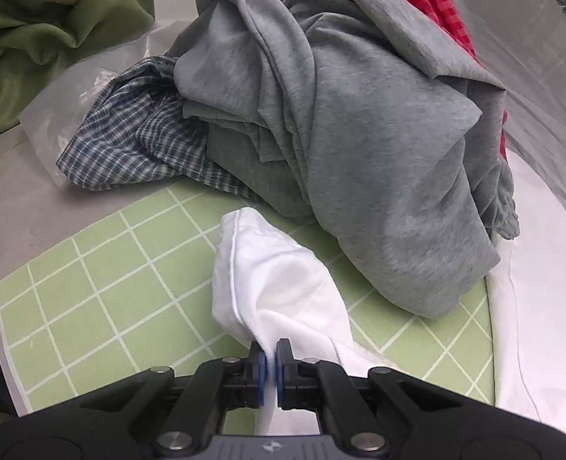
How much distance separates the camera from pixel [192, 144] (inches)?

10.3 inches

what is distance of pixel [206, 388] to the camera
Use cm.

7.7 centimeters

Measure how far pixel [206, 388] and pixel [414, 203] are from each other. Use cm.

15.5 centimeters

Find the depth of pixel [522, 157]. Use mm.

437 millimeters

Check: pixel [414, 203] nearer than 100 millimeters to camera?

no

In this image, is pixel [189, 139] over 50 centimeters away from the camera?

no

